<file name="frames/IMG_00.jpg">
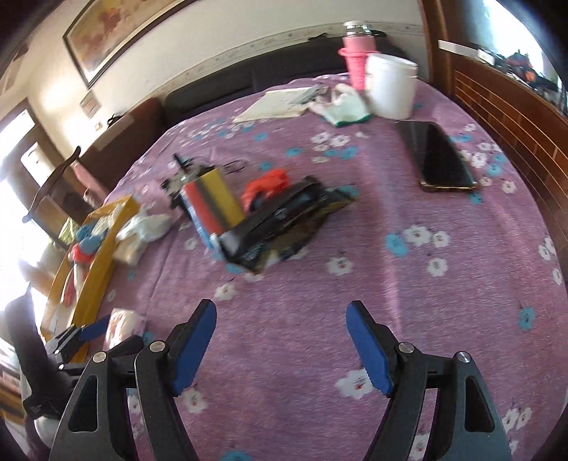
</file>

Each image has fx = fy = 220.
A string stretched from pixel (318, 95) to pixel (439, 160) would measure 307 mm.
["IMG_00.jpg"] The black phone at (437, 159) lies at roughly 203 mm from the camera.
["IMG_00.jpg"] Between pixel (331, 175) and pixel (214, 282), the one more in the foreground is pixel (214, 282).
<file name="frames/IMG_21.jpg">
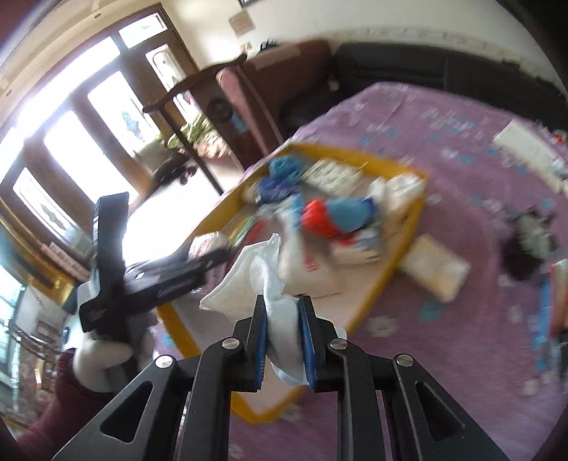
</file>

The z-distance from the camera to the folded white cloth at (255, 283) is 137 mm.
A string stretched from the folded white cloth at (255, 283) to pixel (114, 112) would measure 3143 mm.
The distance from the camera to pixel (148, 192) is 2564 mm.
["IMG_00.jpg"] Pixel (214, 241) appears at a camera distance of 196 mm.
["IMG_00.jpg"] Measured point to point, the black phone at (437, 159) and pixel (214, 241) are 274 mm apart.
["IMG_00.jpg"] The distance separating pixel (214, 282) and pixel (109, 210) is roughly 358 mm.
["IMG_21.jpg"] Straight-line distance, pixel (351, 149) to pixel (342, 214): 196 mm.
